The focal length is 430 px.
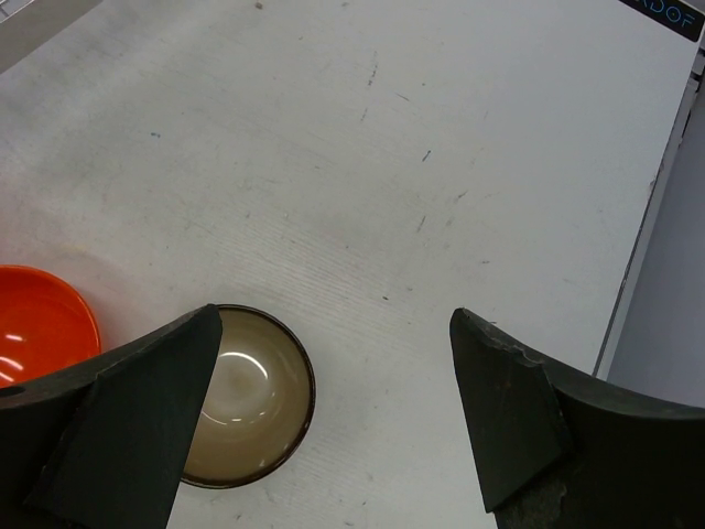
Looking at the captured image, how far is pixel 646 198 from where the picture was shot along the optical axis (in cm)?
39.4

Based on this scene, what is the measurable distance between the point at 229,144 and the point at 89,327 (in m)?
0.171

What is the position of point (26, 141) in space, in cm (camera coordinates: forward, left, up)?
(32.3, 24.7, 9.8)

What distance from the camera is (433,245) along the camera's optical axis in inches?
14.17

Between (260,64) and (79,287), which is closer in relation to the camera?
(79,287)

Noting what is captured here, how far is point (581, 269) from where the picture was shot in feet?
1.236

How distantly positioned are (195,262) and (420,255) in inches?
7.03

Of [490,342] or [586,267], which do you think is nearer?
[490,342]

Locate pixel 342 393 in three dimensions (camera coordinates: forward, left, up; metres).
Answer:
(0.335, 0.008, -0.096)

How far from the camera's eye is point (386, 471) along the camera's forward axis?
1.094ft

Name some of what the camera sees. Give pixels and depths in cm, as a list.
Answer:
- dark brown bowl (248, 397): 31.6 cm

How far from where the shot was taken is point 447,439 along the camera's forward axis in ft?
1.124

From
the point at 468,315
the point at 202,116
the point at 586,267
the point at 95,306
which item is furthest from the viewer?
the point at 586,267

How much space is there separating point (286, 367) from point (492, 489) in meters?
0.207

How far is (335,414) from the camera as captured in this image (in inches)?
13.11

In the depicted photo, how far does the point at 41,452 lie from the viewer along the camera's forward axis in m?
0.065

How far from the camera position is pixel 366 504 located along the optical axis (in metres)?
0.328

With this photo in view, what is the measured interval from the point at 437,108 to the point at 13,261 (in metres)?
0.355
